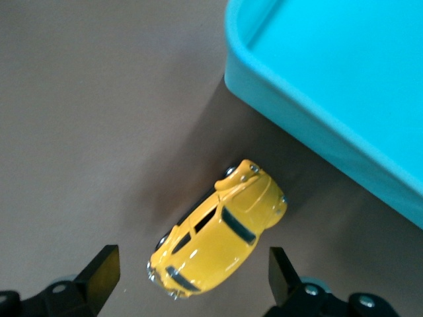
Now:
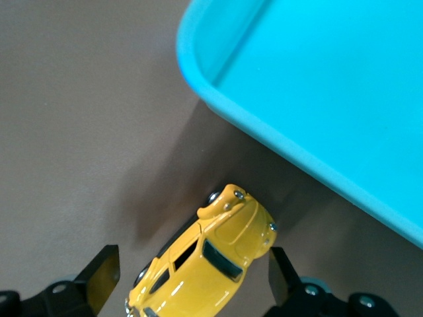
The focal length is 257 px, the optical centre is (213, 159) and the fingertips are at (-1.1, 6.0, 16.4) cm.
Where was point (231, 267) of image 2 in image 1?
[246, 232]
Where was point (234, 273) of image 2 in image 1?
[248, 238]
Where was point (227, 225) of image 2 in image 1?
[243, 195]
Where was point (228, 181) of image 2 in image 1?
[243, 157]
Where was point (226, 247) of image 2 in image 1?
[242, 214]
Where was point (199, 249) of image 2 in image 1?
[218, 215]
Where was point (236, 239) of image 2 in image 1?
[251, 208]
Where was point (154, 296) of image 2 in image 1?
[176, 256]
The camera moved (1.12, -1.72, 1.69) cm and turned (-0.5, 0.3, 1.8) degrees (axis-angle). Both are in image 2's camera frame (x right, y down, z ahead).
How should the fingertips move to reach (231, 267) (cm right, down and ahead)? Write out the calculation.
Same point in image 1: (246, 232)
Lens distortion: small
Without the rotation = (246, 232) rotated by (0.5, -0.3, -1.8) degrees = (247, 228)
Shift in y = 228 − 267 = -39 px
Pixels from centre = 228 − 159 = 69 px
Depth = (focal length × move down − pixels from centre × move ahead) ÷ shift = (257 × (-1.72) − 69 × 1.69) ÷ (-39) = (-442.04 − 116.61) ÷ (-39) = -558.65 ÷ (-39) = 14.3 cm
Right of the camera = (x − centre x) × depth ÷ focal length = (231 − 213) × 14.3 ÷ 257 = 1.0 cm
Down from the camera = (y − centre y) × depth ÷ focal length = (267 − 159) × 14.3 ÷ 257 = 6.0 cm
From the fingertips = (right, down, depth) − fingertips = (1.0, 6.0, 14.3) − (-1.1, 6.0, 16.4) = (2.1, 0.0, -2.1) cm
If I closed now, would that point be between the fingertips? maybe
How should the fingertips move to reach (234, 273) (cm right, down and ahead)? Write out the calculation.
Same point in image 1: (248, 238)
Lens distortion: small
Without the rotation = (248, 238) rotated by (0.5, -0.3, -1.8) degrees = (249, 234)
Shift in y = 234 − 273 = -39 px
Pixels from centre = 234 − 159 = 75 px
Depth = (focal length × move down − pixels from centre × move ahead) ÷ shift = (257 × (-1.72) − 75 × 1.69) ÷ (-39) = (-442.04 − 126.75) ÷ (-39) = -568.79 ÷ (-39) = 14.6 cm
Right of the camera = (x − centre x) × depth ÷ focal length = (234 − 213) × 14.6 ÷ 257 = 1.2 cm
Down from the camera = (y − centre y) × depth ÷ focal length = (273 − 159) × 14.6 ÷ 257 = 6.5 cm
From the fingertips = (right, down, depth) − fingertips = (1.2, 6.5, 14.6) − (-1.1, 6.0, 16.4) = (2.3, 0.5, -1.8) cm
If I closed now, would that point be between the fingertips? maybe
